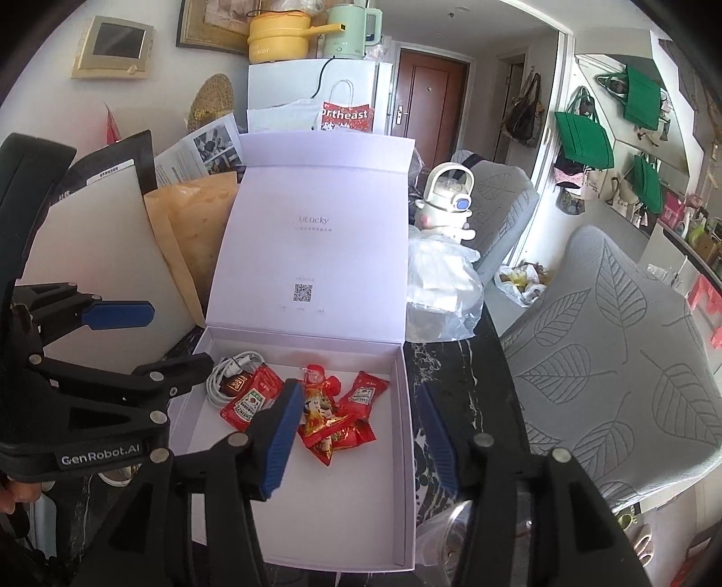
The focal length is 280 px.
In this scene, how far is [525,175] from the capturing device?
531 millimetres

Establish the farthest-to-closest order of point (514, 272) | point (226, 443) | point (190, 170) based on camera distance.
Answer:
point (514, 272) → point (190, 170) → point (226, 443)

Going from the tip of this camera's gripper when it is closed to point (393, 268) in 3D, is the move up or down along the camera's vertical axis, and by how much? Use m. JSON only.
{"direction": "up", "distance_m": 0.085}

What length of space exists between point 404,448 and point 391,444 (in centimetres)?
4.0

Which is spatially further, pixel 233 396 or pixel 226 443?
pixel 233 396

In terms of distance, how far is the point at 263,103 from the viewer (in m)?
0.75

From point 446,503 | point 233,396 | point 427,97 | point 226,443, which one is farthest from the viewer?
point 427,97

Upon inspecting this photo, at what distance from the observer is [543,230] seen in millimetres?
1674

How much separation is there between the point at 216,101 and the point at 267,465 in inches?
30.69

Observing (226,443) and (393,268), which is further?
(393,268)

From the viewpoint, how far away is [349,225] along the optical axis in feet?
1.03

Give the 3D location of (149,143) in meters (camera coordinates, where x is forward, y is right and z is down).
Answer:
(0.232, -0.273, -0.220)

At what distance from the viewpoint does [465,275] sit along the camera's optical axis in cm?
33.1

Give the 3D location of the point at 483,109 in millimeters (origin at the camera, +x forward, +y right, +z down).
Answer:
(2395, 1484, -2406)

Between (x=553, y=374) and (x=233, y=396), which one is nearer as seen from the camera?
(x=233, y=396)

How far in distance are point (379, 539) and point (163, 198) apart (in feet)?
1.42

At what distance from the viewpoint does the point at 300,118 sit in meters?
0.54

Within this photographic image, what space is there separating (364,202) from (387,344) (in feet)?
0.57

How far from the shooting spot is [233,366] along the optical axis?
0.29 m

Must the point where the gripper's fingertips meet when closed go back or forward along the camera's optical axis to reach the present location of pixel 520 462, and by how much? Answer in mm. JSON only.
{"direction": "back", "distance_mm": 67}

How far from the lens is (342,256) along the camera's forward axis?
0.31m

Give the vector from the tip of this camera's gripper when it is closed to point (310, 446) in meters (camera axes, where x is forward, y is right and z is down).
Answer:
(0.101, -0.045, 0.086)

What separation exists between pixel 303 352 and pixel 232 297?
0.10 metres

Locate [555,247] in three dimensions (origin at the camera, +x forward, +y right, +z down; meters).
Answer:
(1.747, 1.553, -0.516)

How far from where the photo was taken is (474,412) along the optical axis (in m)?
0.30

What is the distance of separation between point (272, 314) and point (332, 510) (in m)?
0.21

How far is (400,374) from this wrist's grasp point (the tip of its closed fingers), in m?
0.16
